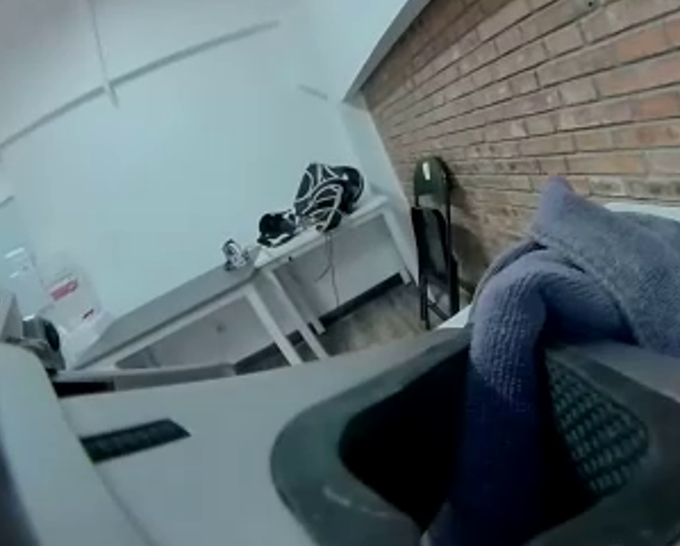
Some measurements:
which of the cloth @ (596, 255) and the spot at (501, 71) does the camera see from farther away -> spot at (501, 71)
which of the spot at (264, 121) and the spot at (217, 317) does the camera see from farther away -> spot at (217, 317)
which of the spot at (592, 237) and the spot at (219, 235) does the camera see from farther away -> spot at (219, 235)
what is distance of the spot at (485, 230) to the camera
In m, please. Roughly is fine. Number only. -> 1.4
If I'm looking through this camera, how far away is the spot at (446, 180)? In m, please. Roughly is fine. Number only. -> 1.4
